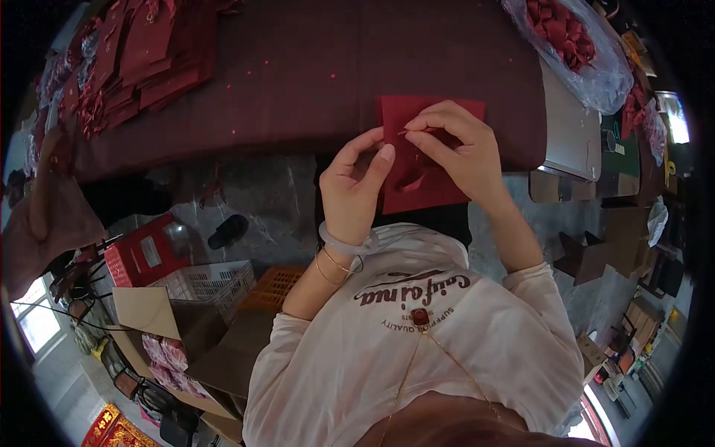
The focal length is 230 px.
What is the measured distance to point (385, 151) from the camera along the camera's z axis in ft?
0.710

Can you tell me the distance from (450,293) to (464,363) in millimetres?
95

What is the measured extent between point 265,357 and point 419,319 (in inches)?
7.39

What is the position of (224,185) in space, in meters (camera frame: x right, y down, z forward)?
(-0.670, -0.224, 1.066)

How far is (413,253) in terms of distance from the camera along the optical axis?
1.261 feet

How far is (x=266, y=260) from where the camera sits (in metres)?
1.211

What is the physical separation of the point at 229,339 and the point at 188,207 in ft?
2.935

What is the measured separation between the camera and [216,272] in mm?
1227

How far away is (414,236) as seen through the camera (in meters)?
0.429

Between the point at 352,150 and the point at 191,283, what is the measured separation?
1.578 metres

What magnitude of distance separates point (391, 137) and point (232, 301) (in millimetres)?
1020

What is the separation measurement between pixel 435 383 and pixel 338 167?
0.710ft

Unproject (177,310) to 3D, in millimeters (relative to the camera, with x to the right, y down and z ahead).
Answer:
(-714, 343, 696)

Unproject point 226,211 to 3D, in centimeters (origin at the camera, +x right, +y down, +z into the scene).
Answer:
(-67.5, -8.8, 111.0)

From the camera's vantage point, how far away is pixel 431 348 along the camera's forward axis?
0.626ft

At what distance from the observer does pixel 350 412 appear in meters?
0.142

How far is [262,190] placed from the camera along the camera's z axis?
3.464ft

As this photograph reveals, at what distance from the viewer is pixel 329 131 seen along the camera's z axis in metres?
0.263

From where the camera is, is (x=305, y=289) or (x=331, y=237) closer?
(x=331, y=237)
